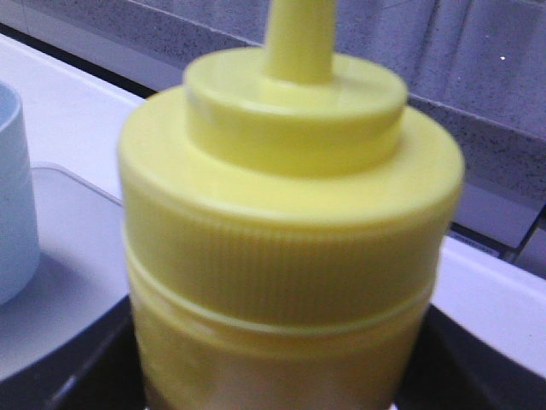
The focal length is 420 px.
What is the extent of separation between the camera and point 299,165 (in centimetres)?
6.4

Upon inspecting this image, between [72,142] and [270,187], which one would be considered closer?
[270,187]

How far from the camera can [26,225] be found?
0.18 meters

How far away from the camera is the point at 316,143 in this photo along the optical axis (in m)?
0.06

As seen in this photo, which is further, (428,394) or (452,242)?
(452,242)

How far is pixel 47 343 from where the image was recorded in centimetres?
17.5

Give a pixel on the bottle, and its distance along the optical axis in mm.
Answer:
(290, 222), 57 mm

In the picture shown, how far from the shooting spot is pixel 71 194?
25.2cm

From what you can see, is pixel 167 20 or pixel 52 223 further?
pixel 167 20

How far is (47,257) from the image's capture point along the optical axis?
21.0 cm

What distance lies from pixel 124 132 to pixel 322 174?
0.03 meters

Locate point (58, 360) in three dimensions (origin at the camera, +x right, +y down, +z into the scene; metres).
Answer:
(-0.036, 0.028, 0.071)

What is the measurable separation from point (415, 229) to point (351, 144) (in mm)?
16

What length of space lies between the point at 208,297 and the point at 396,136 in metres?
0.04

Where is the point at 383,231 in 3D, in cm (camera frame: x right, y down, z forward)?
(1.6, 0.5, 6.1)

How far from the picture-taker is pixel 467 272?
0.29m

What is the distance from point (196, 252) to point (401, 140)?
0.141 feet

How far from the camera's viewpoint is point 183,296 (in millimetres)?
66

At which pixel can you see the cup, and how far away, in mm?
(13, 206), 165 mm
